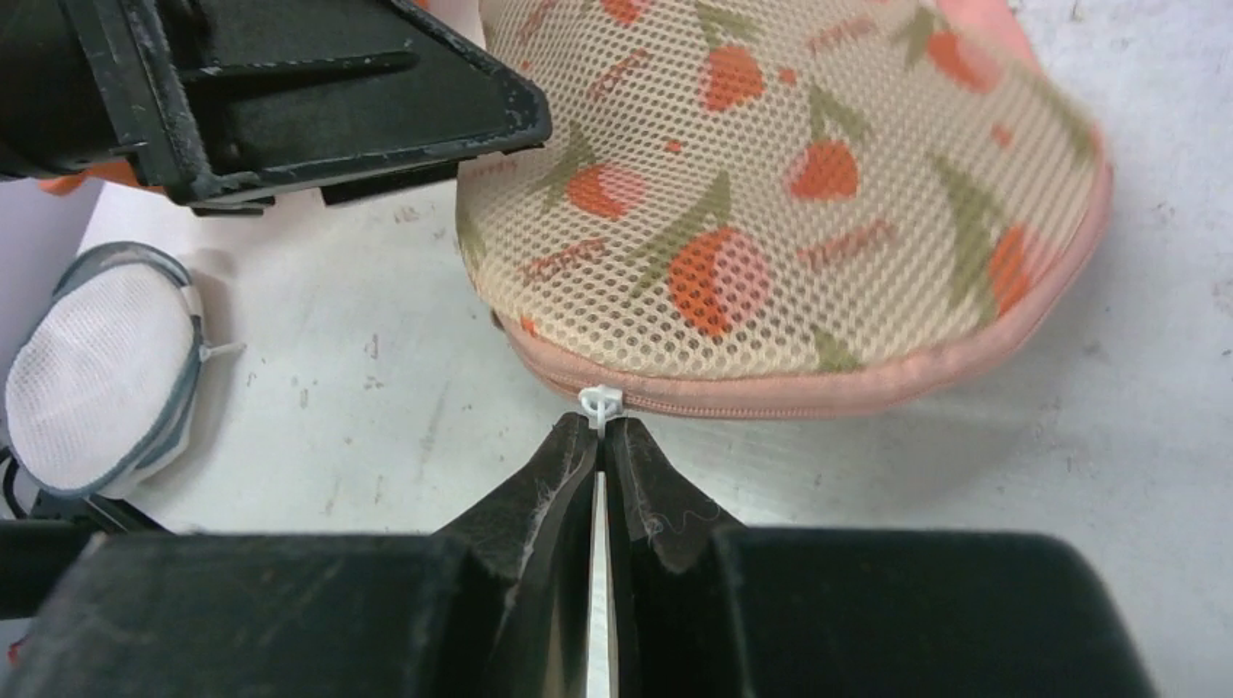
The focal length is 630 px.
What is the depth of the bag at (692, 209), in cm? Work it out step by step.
Actual size ≈ 15.6 cm
Opposite edges: (457, 209), (1107, 209)
Apparent size = 1107 - 457 = 650 px
Depth = focal length * actual size / apparent size = 630 * 15.6 / 650 = 15.1 cm
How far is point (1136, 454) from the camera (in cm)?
17.5
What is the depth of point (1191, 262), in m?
0.179
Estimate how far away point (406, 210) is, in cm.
36.4
